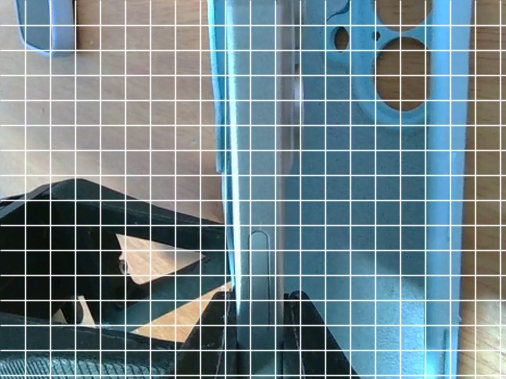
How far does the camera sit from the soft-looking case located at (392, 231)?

approximately 10.4 centimeters

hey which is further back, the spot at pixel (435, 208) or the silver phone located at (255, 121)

the spot at pixel (435, 208)

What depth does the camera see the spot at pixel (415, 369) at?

approximately 11.1 centimeters

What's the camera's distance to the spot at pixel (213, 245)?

approximately 15.5 centimeters

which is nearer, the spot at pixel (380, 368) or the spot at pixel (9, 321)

the spot at pixel (9, 321)

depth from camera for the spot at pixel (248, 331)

approximately 6.9 centimeters

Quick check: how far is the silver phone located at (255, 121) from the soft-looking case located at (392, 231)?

approximately 6.0 centimeters

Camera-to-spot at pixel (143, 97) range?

approximately 19.2 centimeters

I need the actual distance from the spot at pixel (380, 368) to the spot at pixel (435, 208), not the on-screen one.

approximately 6.0 centimeters

